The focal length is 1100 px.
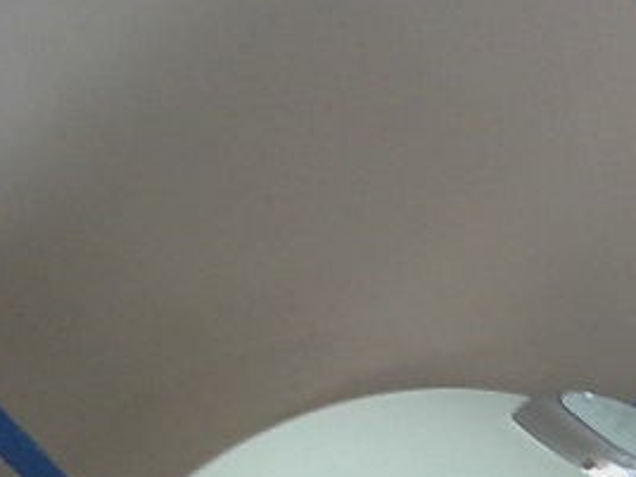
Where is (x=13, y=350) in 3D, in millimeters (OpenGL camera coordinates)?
(-92, -34, -333)

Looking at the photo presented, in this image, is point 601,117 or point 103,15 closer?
point 103,15

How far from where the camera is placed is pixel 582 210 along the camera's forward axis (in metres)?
0.362

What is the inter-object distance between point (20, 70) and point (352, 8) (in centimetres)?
10.0

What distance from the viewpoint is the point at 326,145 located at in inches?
13.63

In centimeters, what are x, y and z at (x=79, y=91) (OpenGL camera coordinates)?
(-7.0, 4.3, -33.3)

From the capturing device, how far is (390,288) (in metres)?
0.353

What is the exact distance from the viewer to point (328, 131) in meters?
0.346

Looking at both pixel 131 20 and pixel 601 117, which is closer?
pixel 131 20

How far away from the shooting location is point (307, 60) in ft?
1.127

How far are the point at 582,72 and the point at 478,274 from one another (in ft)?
0.238

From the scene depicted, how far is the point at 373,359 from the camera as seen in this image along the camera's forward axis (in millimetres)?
353

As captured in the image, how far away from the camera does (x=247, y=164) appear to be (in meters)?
0.343

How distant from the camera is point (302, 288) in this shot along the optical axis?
1.140ft

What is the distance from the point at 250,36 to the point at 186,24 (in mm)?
19

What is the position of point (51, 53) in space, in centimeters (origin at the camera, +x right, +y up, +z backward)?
(-7.8, 5.3, -33.1)

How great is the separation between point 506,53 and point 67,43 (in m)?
0.134

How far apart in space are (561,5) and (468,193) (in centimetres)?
6.5

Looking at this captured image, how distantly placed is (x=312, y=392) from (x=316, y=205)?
0.060 meters

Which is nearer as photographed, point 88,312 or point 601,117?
point 88,312

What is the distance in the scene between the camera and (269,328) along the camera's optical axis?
0.346 m
